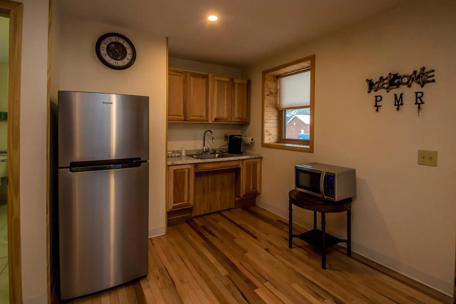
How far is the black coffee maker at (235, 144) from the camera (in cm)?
399.4
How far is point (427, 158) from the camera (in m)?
1.97
